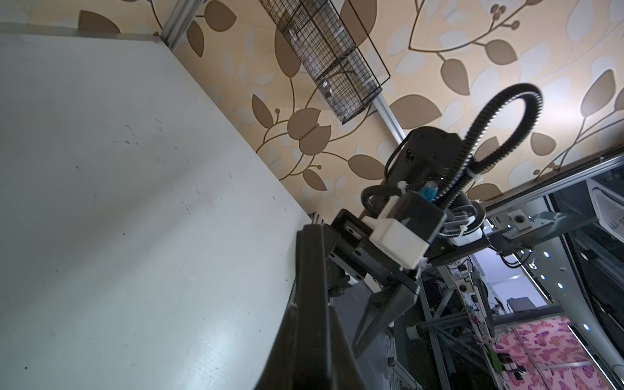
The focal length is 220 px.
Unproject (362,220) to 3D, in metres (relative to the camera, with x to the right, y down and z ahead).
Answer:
(0.059, 0.027, 0.249)

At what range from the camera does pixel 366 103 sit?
0.533 metres

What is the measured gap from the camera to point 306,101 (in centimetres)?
70.4

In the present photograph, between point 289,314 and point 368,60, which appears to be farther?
point 368,60

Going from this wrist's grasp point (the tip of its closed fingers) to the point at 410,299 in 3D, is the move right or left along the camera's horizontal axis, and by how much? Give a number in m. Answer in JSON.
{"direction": "right", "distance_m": 0.096}

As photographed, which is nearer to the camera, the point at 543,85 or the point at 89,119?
the point at 89,119

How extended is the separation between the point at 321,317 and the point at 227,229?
1.620 feet

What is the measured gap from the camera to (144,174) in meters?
0.425

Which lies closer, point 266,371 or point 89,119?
point 266,371

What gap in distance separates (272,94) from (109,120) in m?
0.433

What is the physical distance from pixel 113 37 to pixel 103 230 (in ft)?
1.516

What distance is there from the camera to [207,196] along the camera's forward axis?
0.516 m

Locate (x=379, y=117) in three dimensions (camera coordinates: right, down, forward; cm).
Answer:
(21.2, -22.5, 67.5)

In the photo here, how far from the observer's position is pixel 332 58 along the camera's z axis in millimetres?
556

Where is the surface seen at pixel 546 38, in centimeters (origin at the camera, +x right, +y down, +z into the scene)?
(56.2, -35.1, 51.8)

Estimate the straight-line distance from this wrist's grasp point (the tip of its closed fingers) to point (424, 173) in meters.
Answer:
0.185

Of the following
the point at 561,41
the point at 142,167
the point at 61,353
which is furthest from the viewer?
the point at 561,41

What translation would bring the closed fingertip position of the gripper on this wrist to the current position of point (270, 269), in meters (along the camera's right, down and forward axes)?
(-0.107, 0.129, 0.472)

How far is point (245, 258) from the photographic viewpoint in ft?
1.709

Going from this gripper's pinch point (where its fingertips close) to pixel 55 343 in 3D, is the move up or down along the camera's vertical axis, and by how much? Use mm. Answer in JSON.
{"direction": "down", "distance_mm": 112}

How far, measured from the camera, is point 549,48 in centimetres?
52.5

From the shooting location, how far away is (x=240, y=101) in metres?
0.746

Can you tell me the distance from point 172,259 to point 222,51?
0.604m

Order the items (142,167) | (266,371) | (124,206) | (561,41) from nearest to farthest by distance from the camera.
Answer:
(266,371), (124,206), (142,167), (561,41)

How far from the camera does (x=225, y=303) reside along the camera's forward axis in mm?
435

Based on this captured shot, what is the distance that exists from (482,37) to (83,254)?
90.5 cm

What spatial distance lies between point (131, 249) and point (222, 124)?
431 millimetres
